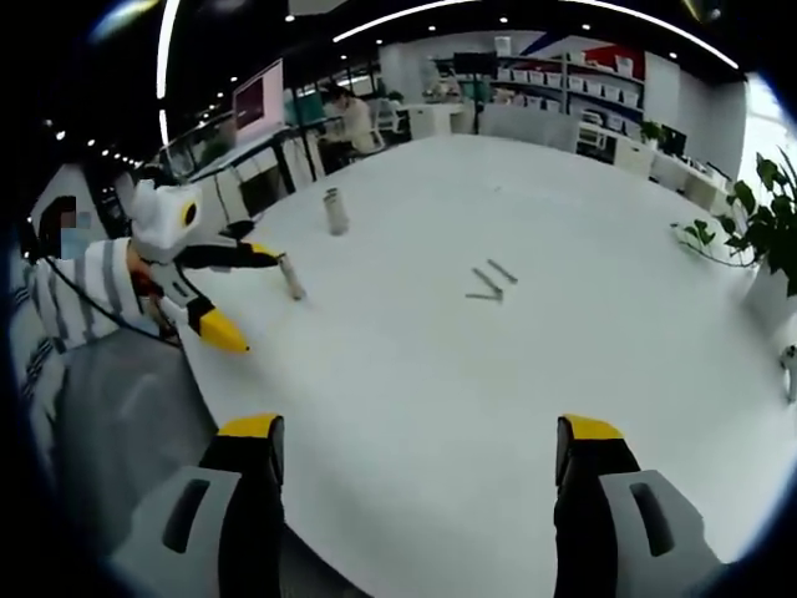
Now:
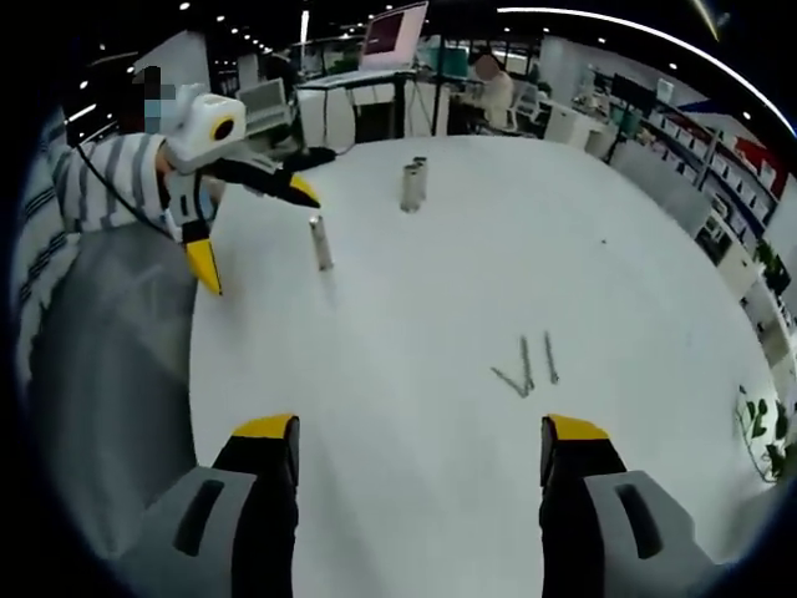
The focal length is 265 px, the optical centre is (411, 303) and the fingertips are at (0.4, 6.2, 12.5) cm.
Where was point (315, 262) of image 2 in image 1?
[289, 296]
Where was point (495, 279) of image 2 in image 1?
[432, 245]
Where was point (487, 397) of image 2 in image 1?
[469, 316]
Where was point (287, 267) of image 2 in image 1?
[268, 311]
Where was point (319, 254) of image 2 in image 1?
[290, 286]
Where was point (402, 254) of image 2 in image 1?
[355, 261]
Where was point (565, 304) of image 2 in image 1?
[493, 237]
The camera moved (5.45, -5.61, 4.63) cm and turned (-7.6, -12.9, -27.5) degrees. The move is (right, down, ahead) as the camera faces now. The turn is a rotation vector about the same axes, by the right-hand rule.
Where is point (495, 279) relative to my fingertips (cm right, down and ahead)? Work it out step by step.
Match in image 1: (432, 245)
Lens distortion: small
Without the rotation = (432, 245) rotated by (7.6, 12.9, 27.5) degrees = (530, 237)
Disparity in y = 237 - 279 = -42 px
Pixels from centre = 237 - 303 = -66 px
Depth = (focal length · move down - pixels from centre · move ahead) / disparity = (265 · (-5.61) - (-66) · 4.63) / (-42) = (-1486.65 - (-305.58)) / (-42) = -1181.07 / (-42) = 28.1 cm
Right of the camera ≈ 9.2 cm
Down from the camera ≈ -2.7 cm
From the fingertips = (right, down, depth) - fingertips = (9.2, -2.7, 28.1) - (0.4, 6.2, 12.5) = (8.8, -8.9, 15.6) cm
Would the fingertips close on that exact spot? no
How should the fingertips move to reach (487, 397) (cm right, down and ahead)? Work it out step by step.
Match in image 1: (469, 316)
Lens distortion: too large to triangulate
Depth ≈ 19.6 cm
Right of the camera ≈ 6.1 cm
Down from the camera ≈ 7.5 cm
From the fingertips = (right, down, depth) - fingertips = (6.1, 7.5, 19.6) - (0.4, 6.2, 12.5) = (5.7, 1.3, 7.1) cm
Would the fingertips close on that exact spot? no
